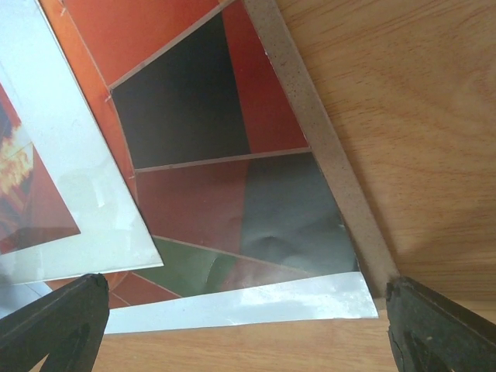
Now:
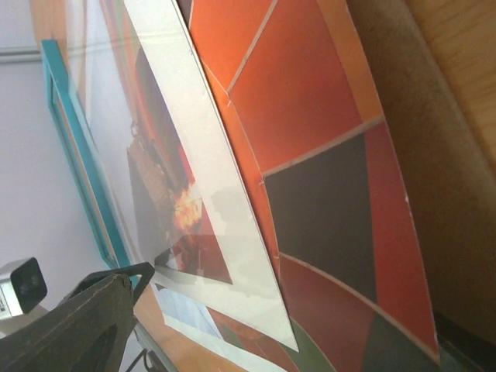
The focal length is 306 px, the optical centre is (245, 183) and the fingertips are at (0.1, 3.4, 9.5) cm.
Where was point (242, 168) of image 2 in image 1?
[85, 87]
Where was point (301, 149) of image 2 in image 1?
[154, 46]
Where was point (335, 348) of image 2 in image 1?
[209, 233]
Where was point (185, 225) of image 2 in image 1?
[10, 187]
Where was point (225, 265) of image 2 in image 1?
[68, 213]
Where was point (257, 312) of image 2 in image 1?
[114, 251]
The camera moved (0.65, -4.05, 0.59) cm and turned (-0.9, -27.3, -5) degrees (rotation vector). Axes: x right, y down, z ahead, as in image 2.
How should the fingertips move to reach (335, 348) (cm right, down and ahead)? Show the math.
Match in image 1: (209, 233)
Lens distortion: small
Without the rotation = (209, 233) rotated by (0.9, 27.3, 5) degrees = (355, 234)
Shift in y = 234 - 348 = -114 px
Pixels from centre = 234 - 183 = 51 px
Depth = (focal length × move down - pixels from centre × move ahead) / shift = (306 × (-4.05) - 51 × 0.59) / (-114) = (-1239.3 - 30.09) / (-114) = -1269.39 / (-114) = 11.1 cm
Right of the camera = (x - centre x) × depth / focal length = (335 - 245) × 11.1 / 306 = 3.3 cm
Down from the camera = (y - centre y) × depth / focal length = (348 - 183) × 11.1 / 306 = 6.0 cm
From the fingertips = (right, down, depth) - fingertips = (3.3, 6.0, 11.1) - (0.1, 3.4, 9.5) = (3.2, 2.6, 1.6) cm
Between the fingers? no
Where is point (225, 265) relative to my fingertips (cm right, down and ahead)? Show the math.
Match in image 1: (68, 213)
Lens distortion: small
Without the rotation = (68, 213) rotated by (0.9, 27.3, 5) degrees = (229, 197)
Shift in y = 197 - 265 = -68 px
Pixels from centre = 197 - 183 = 14 px
Depth = (focal length × move down - pixels from centre × move ahead) / shift = (306 × (-4.05) - 14 × 0.59) / (-68) = (-1239.3 - 8.26) / (-68) = -1247.56 / (-68) = 18.3 cm
Right of the camera = (x - centre x) × depth / focal length = (225 - 245) × 18.3 / 306 = -1.2 cm
Down from the camera = (y - centre y) × depth / focal length = (265 - 183) × 18.3 / 306 = 4.9 cm
From the fingertips = (right, down, depth) - fingertips = (-1.2, 4.9, 18.3) - (0.1, 3.4, 9.5) = (-1.3, 1.5, 8.8) cm
Between the fingers? no
